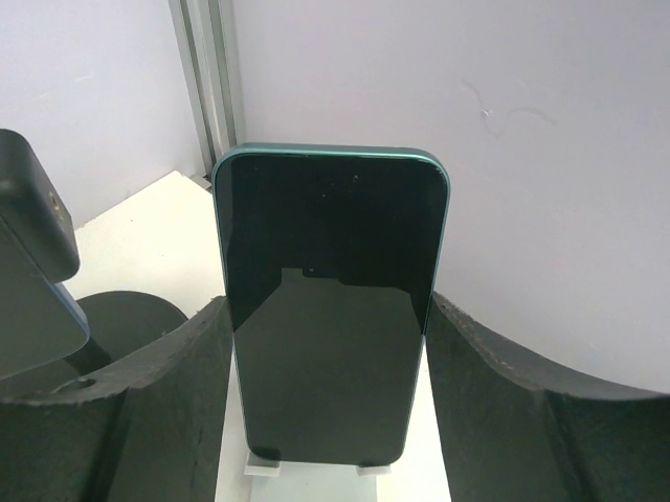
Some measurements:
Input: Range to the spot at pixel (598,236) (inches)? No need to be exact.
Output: Approximately 8 inches
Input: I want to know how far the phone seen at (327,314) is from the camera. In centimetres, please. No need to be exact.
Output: Approximately 14 centimetres
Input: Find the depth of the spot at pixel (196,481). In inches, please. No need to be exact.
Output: Approximately 4 inches
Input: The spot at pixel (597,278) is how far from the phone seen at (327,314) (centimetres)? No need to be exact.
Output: Approximately 18 centimetres
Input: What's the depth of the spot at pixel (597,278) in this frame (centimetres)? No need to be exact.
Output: Approximately 23 centimetres
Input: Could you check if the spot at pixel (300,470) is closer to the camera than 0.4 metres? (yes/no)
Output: Yes
